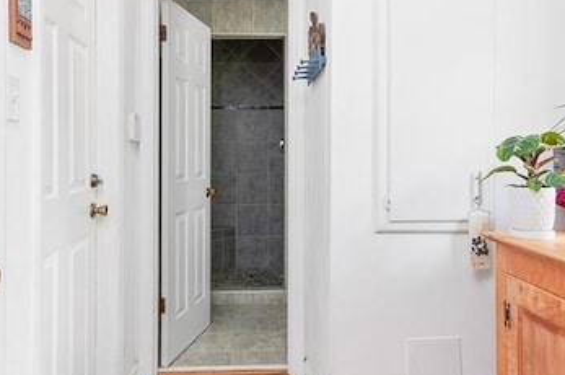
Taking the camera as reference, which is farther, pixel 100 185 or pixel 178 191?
pixel 178 191

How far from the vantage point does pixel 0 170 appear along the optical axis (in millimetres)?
1208

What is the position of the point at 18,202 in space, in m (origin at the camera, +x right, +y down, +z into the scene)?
(-0.67, 0.04, 1.31)

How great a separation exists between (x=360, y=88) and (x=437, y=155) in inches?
15.5

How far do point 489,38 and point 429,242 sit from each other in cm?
83

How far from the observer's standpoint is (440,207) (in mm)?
1906

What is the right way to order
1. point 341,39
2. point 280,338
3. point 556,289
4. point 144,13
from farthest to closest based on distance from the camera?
1. point 280,338
2. point 144,13
3. point 341,39
4. point 556,289

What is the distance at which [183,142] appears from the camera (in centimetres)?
297

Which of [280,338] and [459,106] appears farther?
[280,338]

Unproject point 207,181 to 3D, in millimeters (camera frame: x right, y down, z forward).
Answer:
(-491, -42, 3355)

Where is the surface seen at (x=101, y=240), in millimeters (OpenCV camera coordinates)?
(-779, 227, 2218)

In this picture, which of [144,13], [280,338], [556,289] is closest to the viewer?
[556,289]

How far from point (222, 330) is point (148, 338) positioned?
77 cm

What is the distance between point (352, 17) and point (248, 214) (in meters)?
3.14

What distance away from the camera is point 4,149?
1.22m

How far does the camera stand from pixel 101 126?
85.4 inches

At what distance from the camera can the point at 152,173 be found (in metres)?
2.64

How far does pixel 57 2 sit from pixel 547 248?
5.70 ft

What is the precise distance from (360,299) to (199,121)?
176 cm

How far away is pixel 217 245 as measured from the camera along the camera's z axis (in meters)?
4.62

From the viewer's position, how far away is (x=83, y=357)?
6.80ft

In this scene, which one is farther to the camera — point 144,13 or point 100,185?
point 144,13

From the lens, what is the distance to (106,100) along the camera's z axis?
217cm
